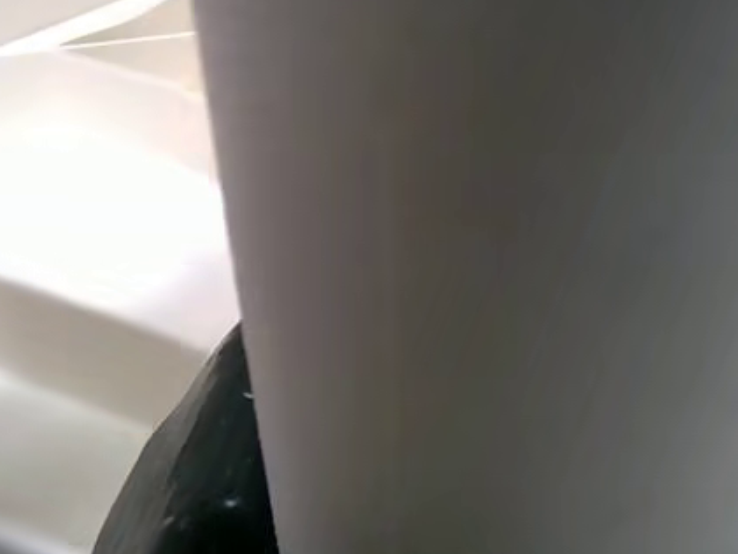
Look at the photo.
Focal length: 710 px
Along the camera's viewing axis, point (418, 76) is 1.7 inches out.
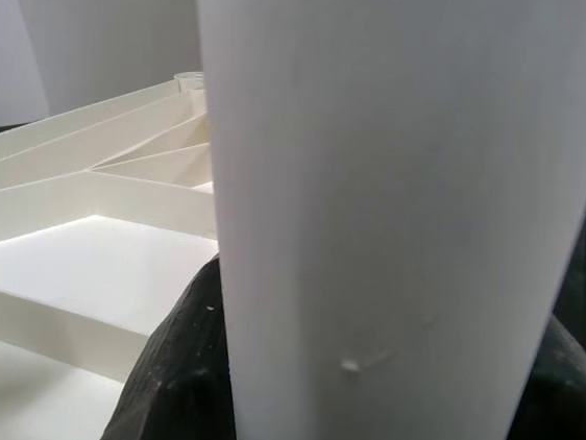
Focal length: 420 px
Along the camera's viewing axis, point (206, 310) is 2.6 inches out.
